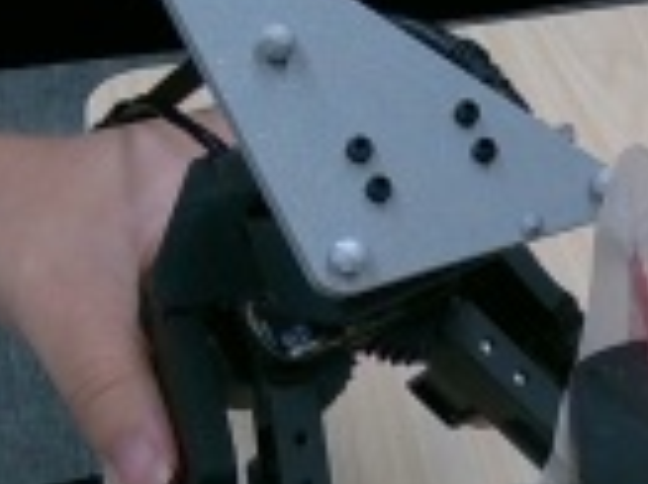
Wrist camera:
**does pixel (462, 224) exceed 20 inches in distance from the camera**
No.

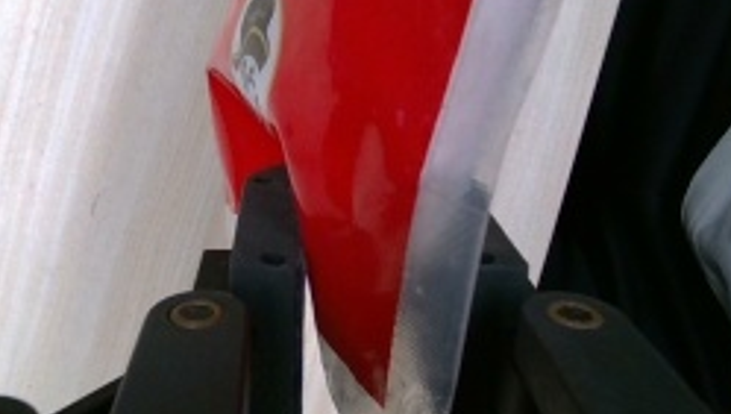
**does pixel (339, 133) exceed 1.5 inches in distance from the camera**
Yes.

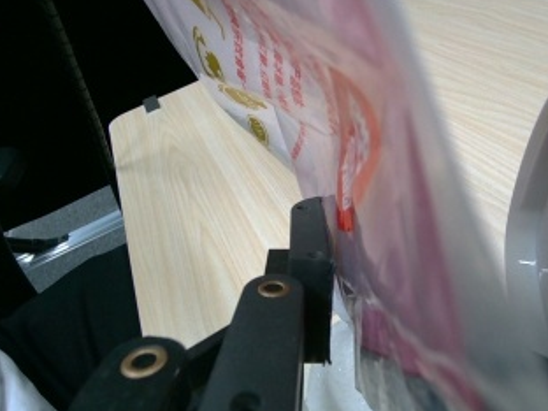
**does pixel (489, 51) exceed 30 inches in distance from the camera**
No.

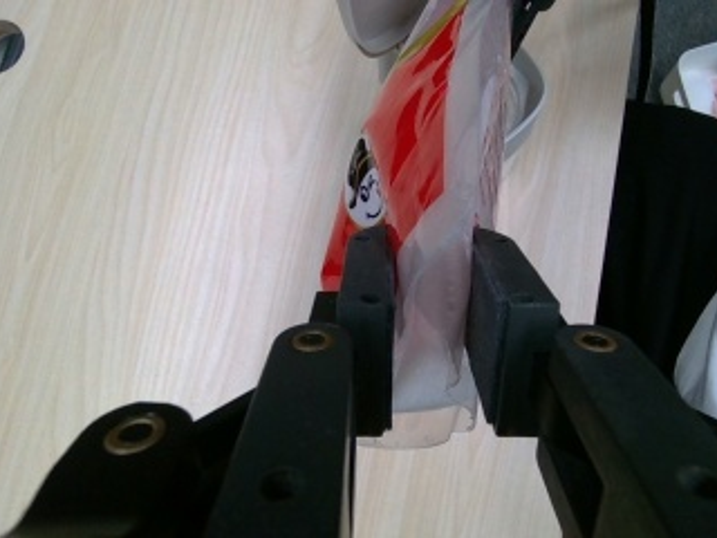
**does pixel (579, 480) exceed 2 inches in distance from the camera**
Yes.

